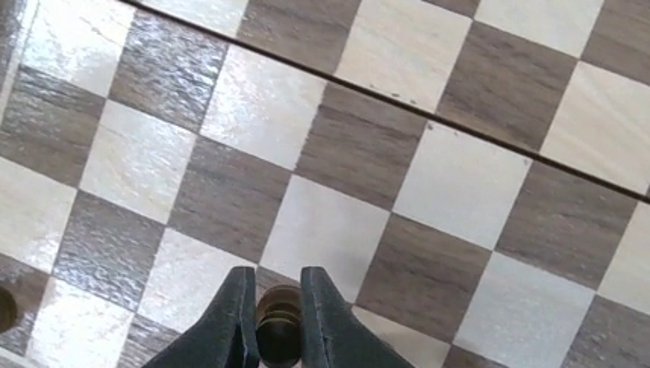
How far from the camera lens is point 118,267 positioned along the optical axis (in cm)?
20.1

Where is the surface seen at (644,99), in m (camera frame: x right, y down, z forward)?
(0.086, -0.023, 0.183)

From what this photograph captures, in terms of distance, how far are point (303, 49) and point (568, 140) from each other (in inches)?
3.07

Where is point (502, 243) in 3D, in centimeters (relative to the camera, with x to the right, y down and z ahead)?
(5.0, 1.7, 18.9)

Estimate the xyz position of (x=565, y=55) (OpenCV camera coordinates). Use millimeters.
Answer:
(65, -35, 184)

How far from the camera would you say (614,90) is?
183mm

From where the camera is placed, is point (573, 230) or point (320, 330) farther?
point (573, 230)

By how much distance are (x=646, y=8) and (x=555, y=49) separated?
2.5 cm

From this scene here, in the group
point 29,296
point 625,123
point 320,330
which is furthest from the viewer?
point 29,296

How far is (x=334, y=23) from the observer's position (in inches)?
7.45

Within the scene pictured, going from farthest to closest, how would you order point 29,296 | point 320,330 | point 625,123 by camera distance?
1. point 29,296
2. point 625,123
3. point 320,330

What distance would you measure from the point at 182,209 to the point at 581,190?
114mm

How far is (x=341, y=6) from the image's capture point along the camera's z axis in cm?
18.9

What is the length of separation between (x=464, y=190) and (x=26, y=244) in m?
0.136

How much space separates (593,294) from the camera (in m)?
0.187

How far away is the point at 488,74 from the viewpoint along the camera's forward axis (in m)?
0.186

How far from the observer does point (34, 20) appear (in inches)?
7.79

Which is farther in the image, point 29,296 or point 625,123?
point 29,296

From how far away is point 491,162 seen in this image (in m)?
0.188

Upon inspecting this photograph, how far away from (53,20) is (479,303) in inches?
6.00

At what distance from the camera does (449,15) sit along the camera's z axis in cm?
18.6

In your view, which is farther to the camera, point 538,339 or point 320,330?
point 538,339
